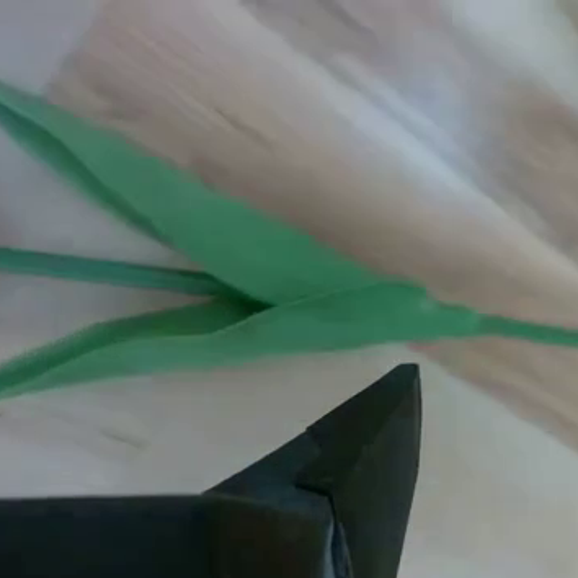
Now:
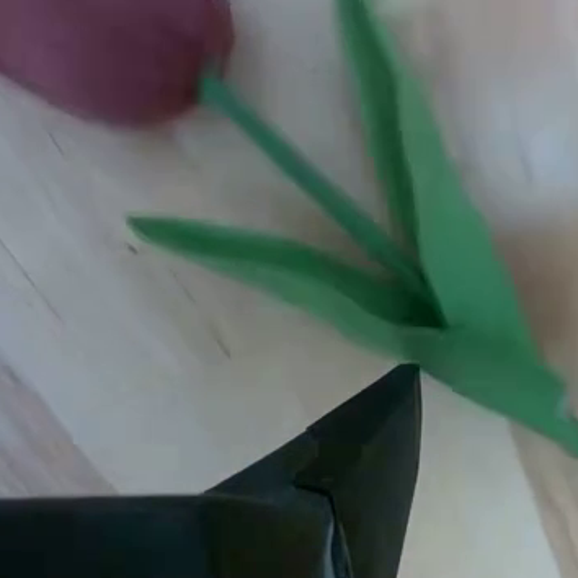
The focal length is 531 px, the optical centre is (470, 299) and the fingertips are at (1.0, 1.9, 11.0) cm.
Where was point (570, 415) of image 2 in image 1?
[437, 303]
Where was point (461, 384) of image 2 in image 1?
[321, 343]
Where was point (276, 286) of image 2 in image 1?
[120, 365]
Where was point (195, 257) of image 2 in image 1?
[34, 386]
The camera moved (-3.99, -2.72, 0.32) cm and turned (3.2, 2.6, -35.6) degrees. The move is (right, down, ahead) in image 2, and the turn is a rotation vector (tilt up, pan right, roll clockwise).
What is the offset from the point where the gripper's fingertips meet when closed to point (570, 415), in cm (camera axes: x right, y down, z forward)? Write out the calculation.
In image 1: (437, 303)
Lens distortion: small
Corrected for the turn = (437, 303) rotated by (-3.2, -2.6, 35.6) degrees = (409, 304)
Shift in x = 409 − 570 = -161 px
Pixels from centre = 409 − 470 = -61 px
Depth = (focal length × move right − pixels from centre × move ahead) / shift = (531 × (-3.99) − (-61) × 0.32) / (-161) = (-2118.69 − (-19.52)) / (-161) = -2099.17 / (-161) = 13.0 cm
Right of the camera = (x − centre x) × depth / focal length = (570 − 470) × 13.0 / 531 = 2.4 cm
Down from the camera = (y − centre y) × depth / focal length = (415 − 299) × 13.0 / 531 = 2.8 cm
Offset = (right, down, depth) − fingertips = (2.4, 2.8, 13.0) − (1.0, 1.9, 11.0) = (1.4, 0.9, 2.0) cm
Between the fingers? no
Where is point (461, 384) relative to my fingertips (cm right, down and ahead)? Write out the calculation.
In image 1: (321, 343)
Lens distortion: small
Corrected for the turn = (321, 343) rotated by (-3.2, -2.6, 35.6) degrees = (289, 268)
Shift in x = 289 − 461 = -172 px
Pixels from centre = 289 − 470 = -181 px
Depth = (focal length × move right − pixels from centre × move ahead) / shift = (531 × (-3.99) − (-181) × 0.32) / (-172) = (-2118.69 − (-57.92)) / (-172) = -2060.77 / (-172) = 12.0 cm
Right of the camera = (x − centre x) × depth / focal length = (461 − 470) × 12.0 / 531 = -0.2 cm
Down from the camera = (y − centre y) × depth / focal length = (384 − 299) × 12.0 / 531 = 1.9 cm
Offset = (right, down, depth) − fingertips = (-0.2, 1.9, 12.0) − (1.0, 1.9, 11.0) = (-1.2, 0.0, 1.0) cm
Between the fingers? maybe
